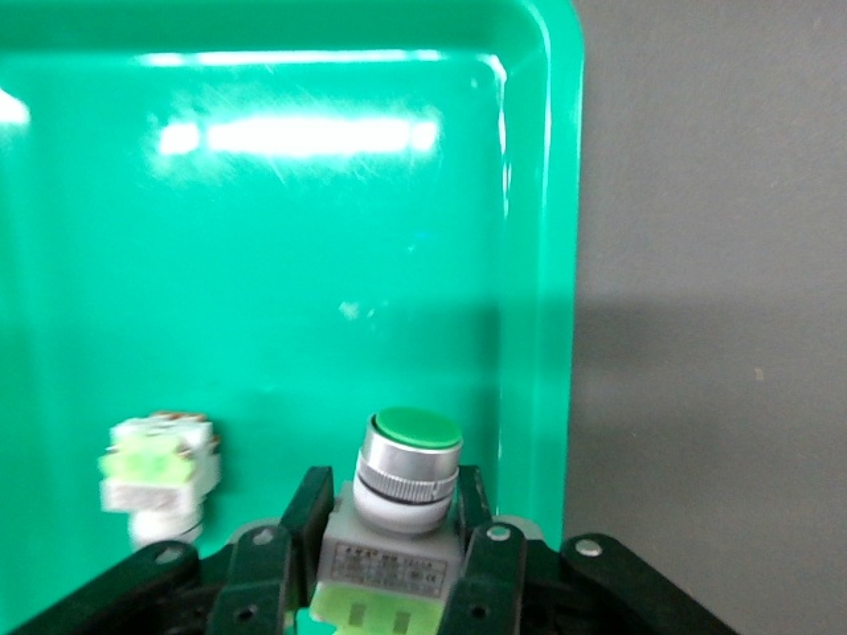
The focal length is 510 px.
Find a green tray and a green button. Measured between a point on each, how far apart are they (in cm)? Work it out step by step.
Green tray: pixel (289, 217), depth ~ 22.2 cm
Green button: pixel (410, 426), depth ~ 14.3 cm
Gap across the image ~ 9.3 cm
Depth gap = 22.2 - 14.3 = 7.9 cm
Total distance = sqrt(gap across the image**2 + depth gap**2) = sqrt(9.3**2 + 7.9**2) = 12.2 cm
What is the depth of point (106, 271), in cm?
22.8
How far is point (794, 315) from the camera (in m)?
0.227
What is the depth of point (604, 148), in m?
0.215
